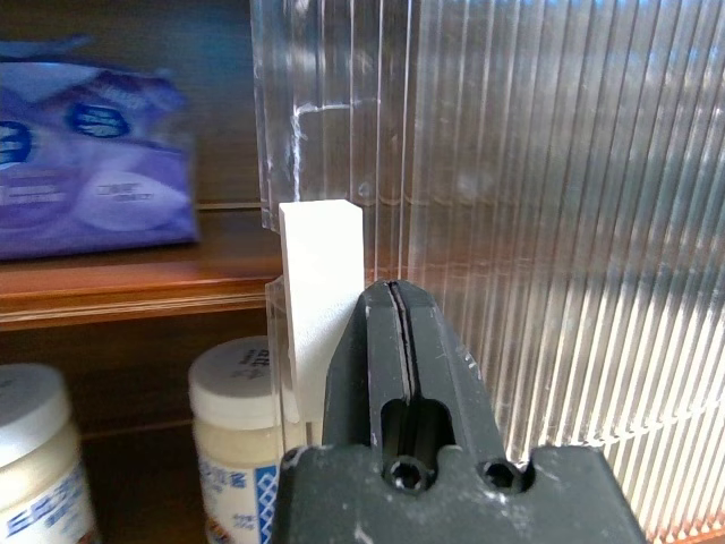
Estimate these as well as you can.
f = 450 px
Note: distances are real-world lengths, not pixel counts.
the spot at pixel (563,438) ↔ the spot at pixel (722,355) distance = 0.09 m.
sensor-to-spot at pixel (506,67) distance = 0.14 m.
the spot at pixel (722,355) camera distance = 0.21 m.
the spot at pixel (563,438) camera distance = 0.19 m.
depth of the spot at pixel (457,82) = 0.13 m.
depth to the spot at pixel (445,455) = 0.06 m.
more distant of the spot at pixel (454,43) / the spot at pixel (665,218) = The spot at pixel (665,218).
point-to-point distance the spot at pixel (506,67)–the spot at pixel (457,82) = 0.02 m.
